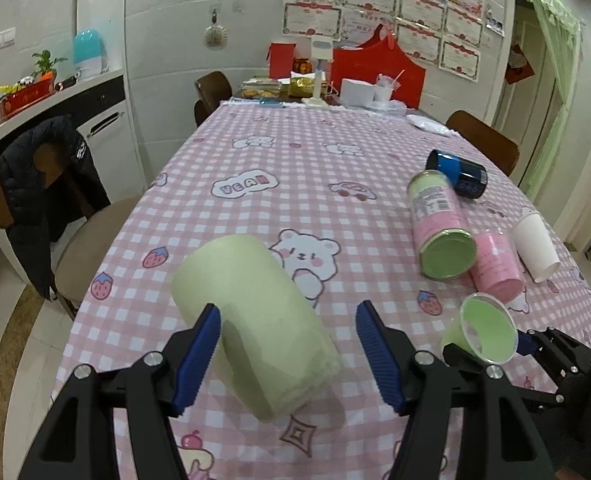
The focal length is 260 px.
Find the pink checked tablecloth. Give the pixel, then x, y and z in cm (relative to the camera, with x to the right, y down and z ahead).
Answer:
[285,178], at (-1.5, -8.9, 37.1)

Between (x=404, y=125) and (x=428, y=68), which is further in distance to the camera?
(x=428, y=68)

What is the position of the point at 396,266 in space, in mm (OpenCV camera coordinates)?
(107, 28, 261)

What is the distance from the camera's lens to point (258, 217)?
0.298 metres

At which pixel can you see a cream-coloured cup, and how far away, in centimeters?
[255,321], 12.5 centimeters

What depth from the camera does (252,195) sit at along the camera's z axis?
33.1 cm

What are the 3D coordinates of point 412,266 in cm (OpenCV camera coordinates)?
(12.7, 2.9, 26.2)

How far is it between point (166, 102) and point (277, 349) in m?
1.432

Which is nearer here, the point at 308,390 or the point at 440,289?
the point at 308,390

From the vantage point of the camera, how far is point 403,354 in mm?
79

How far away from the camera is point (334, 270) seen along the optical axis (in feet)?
0.819

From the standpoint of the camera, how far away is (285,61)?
0.899 metres

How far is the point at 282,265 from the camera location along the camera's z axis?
24.8 cm

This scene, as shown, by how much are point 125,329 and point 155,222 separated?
0.141m

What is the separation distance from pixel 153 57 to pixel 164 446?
4.889 ft

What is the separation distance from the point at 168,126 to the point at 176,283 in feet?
4.569

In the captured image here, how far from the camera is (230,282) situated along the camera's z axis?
0.136m

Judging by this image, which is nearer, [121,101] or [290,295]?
[290,295]

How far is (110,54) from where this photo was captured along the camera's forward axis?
0.833 metres
